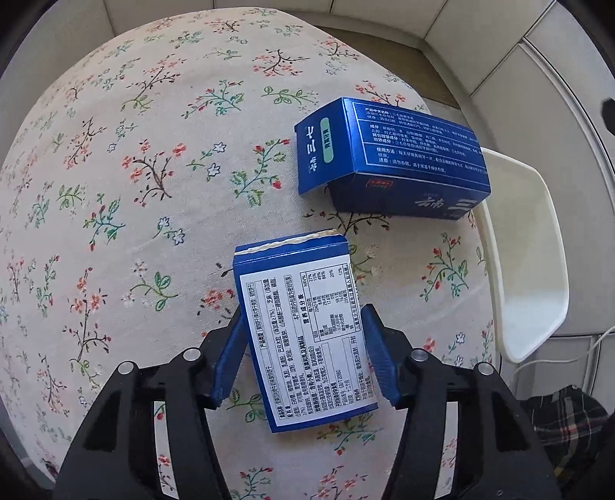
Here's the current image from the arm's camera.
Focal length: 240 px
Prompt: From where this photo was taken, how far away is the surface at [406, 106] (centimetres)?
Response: Roughly 18.0 centimetres.

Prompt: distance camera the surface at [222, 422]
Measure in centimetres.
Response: The depth is 10.5 centimetres.

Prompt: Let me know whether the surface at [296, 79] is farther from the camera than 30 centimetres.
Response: No.

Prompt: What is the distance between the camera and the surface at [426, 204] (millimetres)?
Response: The depth is 135 millimetres.

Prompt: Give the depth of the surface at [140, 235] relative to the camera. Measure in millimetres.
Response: 121 millimetres from the camera.

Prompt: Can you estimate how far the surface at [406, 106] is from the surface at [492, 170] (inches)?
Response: Straight line: 5.7 inches.

